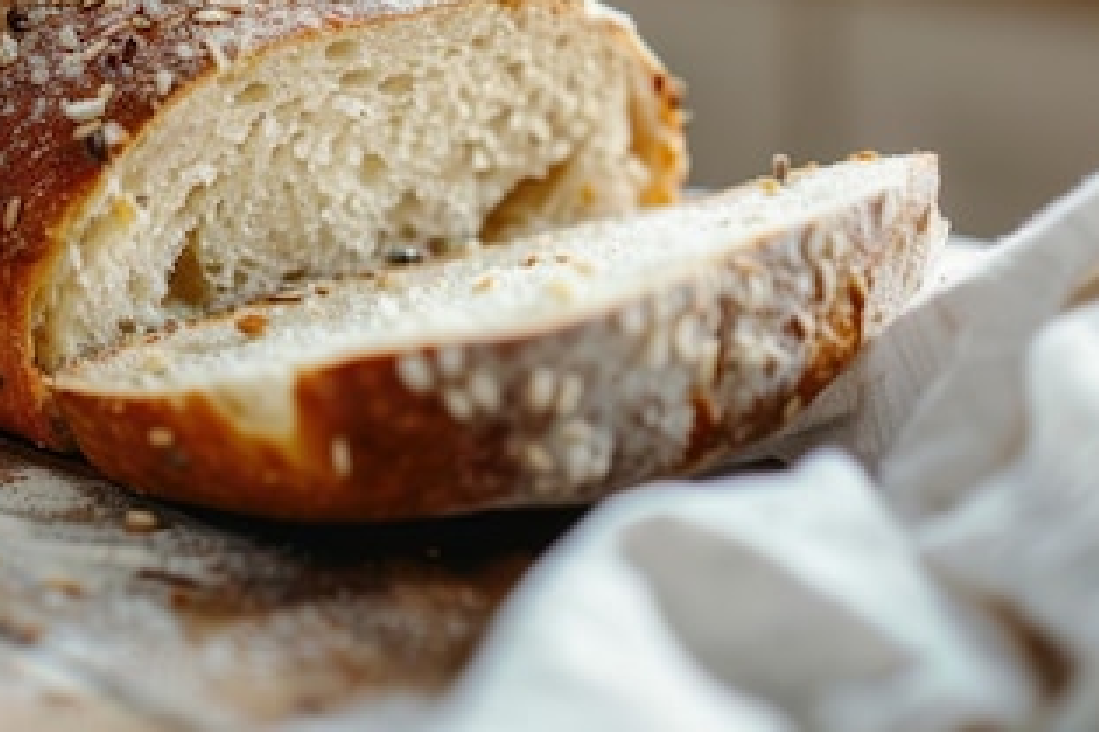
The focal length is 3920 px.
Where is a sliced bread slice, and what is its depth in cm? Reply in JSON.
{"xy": [523, 358], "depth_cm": 56.2}
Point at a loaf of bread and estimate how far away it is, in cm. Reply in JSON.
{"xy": [152, 173], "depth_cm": 61.9}
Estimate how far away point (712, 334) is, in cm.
57.6
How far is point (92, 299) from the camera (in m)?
0.620
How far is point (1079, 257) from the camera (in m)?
0.576
